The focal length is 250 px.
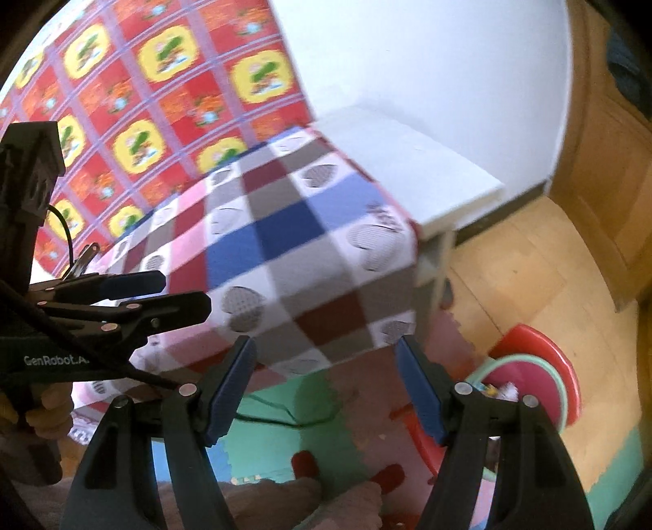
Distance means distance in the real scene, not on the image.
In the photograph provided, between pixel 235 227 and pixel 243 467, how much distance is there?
1003 millimetres

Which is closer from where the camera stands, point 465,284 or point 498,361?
point 498,361

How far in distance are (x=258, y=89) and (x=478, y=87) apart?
65.4 centimetres

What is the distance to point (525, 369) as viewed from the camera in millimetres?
359

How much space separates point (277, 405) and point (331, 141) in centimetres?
93.2

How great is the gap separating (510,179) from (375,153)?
101.6 cm

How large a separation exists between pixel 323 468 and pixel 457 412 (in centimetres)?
93.0

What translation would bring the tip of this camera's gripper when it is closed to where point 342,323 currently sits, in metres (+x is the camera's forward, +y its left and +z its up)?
(0.165, -0.018, -0.023)

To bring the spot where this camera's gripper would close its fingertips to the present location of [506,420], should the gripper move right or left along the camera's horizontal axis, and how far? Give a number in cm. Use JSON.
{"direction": "right", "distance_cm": 5.7}

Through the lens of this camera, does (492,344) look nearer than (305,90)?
No

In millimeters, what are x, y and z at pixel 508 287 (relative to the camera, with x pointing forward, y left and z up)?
(896, -801, -61)

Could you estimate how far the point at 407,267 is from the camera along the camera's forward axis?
0.259 metres

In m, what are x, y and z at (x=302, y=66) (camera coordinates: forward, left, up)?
(0.384, 0.050, 0.425)

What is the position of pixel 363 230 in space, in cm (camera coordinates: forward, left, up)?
(25.0, -3.7, 4.4)

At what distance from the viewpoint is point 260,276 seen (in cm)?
25.2

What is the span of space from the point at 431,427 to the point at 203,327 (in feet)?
0.768

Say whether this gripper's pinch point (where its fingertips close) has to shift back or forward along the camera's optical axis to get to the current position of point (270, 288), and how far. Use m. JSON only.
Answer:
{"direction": "forward", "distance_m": 0.110}

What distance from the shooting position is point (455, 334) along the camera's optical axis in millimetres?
867

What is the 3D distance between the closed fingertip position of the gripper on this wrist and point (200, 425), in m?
0.081

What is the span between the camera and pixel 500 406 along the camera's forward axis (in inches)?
2.45

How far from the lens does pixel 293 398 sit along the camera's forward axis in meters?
0.903

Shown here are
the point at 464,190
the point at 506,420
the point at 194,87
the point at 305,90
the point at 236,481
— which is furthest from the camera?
the point at 236,481

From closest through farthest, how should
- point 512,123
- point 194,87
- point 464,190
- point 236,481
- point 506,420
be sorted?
point 506,420
point 464,190
point 194,87
point 512,123
point 236,481

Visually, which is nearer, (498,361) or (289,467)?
(498,361)

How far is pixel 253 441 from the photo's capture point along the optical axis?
2.742ft

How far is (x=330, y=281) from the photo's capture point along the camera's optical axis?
0.238 meters

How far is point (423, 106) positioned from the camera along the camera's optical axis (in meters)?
0.531
